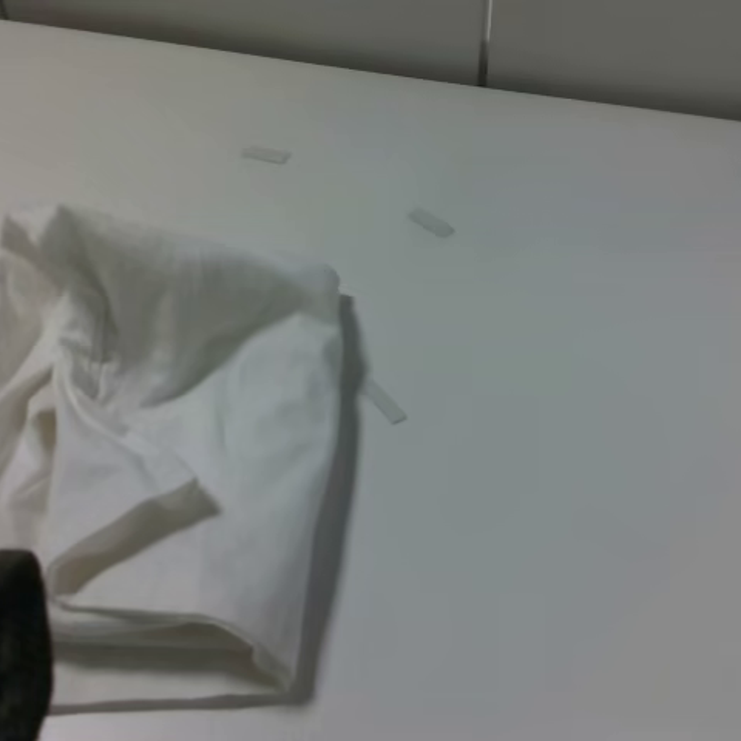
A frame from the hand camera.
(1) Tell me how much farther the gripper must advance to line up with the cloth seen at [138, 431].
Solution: 11.5 in.
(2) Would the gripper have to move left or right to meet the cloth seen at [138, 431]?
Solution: Left.
